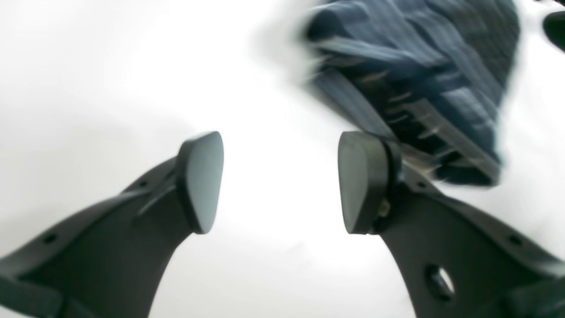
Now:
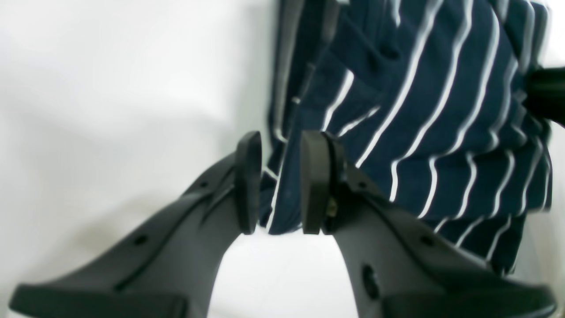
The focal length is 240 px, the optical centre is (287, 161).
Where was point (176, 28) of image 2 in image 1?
out of view
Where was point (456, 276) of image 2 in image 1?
on the gripper
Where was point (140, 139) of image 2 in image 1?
[301, 14]
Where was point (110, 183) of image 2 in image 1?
[277, 32]
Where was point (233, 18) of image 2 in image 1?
out of view
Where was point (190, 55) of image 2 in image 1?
out of view
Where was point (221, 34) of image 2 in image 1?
out of view
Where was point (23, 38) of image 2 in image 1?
out of view
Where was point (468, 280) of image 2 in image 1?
on the gripper
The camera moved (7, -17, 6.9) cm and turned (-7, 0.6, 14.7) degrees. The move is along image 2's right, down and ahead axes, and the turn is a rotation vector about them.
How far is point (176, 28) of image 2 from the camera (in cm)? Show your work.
Same point in image 1: out of view, so can't triangulate
Depth: about 17.1 cm
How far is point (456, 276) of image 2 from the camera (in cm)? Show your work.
Same point in image 1: it moves with the camera, so can't triangulate
Depth: about 5.1 cm
